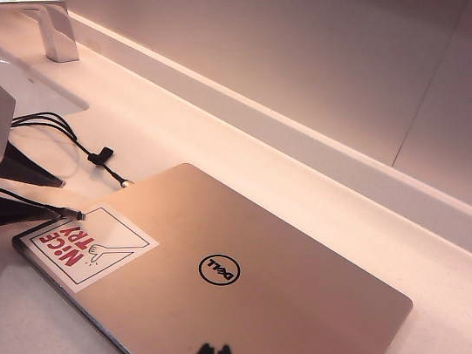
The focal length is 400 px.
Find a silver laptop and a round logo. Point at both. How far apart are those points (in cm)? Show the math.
Silver laptop: pixel (176, 265), depth: about 37.4 cm
Round logo: pixel (219, 269), depth: about 38.0 cm
Offset in the image plane: about 4.0 cm
Depth offset = 38.0 - 37.4 = 0.6 cm
Straight-line distance = sqrt(offset in the image plane^2 + depth offset^2) = sqrt(4.0^2 + 0.6^2) = 4.0 cm
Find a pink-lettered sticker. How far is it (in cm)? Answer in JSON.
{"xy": [85, 250], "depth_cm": 37.0}
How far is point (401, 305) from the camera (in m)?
0.39
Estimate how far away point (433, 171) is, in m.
0.51
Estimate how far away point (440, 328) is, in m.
0.40
